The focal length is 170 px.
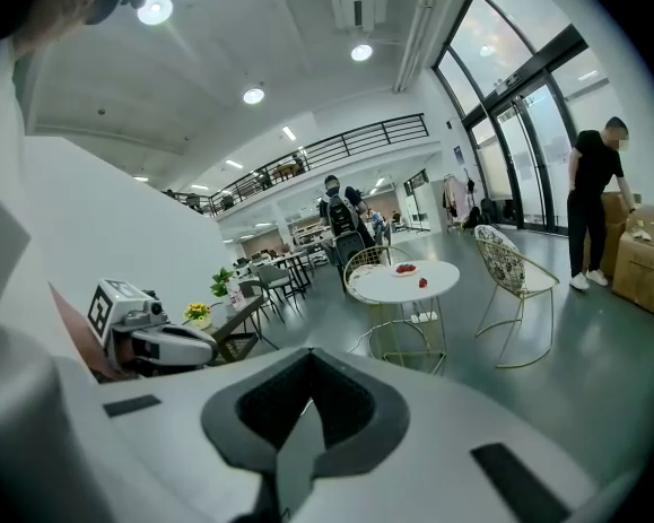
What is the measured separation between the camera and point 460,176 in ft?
11.271

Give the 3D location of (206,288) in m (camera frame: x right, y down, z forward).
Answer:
(-2.121, 0.467, 2.562)

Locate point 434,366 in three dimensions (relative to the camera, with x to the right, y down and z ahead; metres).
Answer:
(0.701, 0.666, 0.894)

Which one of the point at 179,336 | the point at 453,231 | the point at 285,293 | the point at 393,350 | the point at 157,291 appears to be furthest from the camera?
the point at 453,231

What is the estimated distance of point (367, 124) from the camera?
13.595 ft

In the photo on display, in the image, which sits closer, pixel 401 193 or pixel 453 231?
pixel 453 231

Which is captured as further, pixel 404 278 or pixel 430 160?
pixel 430 160

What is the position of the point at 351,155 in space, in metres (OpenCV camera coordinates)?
(0.717, -2.954, 4.326)

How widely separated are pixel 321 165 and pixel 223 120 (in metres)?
3.195

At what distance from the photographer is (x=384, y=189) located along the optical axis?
18.903 ft

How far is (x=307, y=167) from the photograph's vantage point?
4.674m

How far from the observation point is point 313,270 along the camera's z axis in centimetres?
438.0

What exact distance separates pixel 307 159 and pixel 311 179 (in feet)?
2.092

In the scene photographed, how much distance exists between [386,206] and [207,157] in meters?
6.360

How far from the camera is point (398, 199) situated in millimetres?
5783

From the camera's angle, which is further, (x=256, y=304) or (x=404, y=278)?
(x=256, y=304)

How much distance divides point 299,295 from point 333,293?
708 mm

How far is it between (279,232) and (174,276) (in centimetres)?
344.3

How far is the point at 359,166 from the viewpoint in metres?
4.417

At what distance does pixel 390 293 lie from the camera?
691 mm

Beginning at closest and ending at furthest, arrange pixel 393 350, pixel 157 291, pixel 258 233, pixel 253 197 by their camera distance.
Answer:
pixel 393 350
pixel 157 291
pixel 253 197
pixel 258 233

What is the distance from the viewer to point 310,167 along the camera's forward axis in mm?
4678

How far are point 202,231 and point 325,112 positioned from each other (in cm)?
464.7
